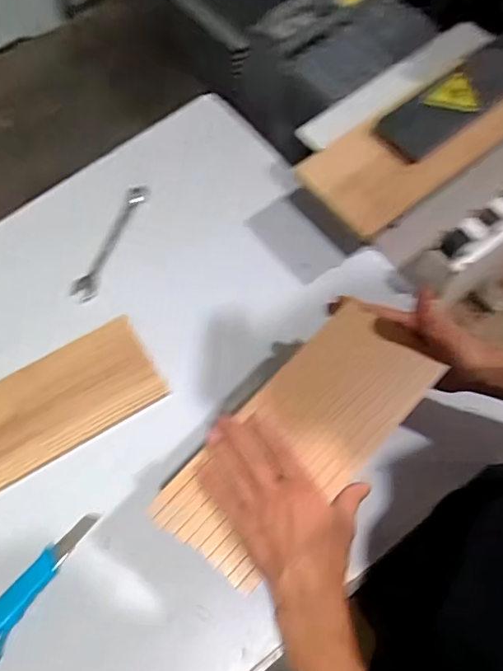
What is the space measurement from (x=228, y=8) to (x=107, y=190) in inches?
24.04

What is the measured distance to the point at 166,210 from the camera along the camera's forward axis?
740 millimetres

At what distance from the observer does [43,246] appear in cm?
69.3

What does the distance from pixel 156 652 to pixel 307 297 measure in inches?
19.61

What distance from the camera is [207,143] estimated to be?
31.46 inches

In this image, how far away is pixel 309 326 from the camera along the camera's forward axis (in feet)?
2.31

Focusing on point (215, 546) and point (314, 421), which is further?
point (314, 421)

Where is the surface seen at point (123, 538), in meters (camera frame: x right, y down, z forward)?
(-0.151, 0.241, 0.519)

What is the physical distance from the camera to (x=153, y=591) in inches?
19.70

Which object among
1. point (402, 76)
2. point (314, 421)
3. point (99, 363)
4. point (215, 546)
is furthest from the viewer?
point (402, 76)

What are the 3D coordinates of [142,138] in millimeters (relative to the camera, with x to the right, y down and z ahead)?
(-169, -291, 793)

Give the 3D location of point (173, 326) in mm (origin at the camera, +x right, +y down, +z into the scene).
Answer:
(-113, -6, 692)

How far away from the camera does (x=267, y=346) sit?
70.7 cm

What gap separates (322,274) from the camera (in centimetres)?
69.0

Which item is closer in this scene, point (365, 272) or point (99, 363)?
point (99, 363)

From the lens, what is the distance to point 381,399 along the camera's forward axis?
18.31 inches

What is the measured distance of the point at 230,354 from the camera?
0.71 meters

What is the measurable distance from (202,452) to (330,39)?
2.287 ft

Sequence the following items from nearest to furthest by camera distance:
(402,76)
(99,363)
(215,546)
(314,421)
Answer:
(215,546)
(314,421)
(99,363)
(402,76)

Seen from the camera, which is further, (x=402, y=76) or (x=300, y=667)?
(x=402, y=76)

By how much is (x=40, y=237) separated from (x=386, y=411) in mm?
532

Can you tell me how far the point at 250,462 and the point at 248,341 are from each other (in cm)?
31.9

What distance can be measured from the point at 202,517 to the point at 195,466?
4.8 centimetres
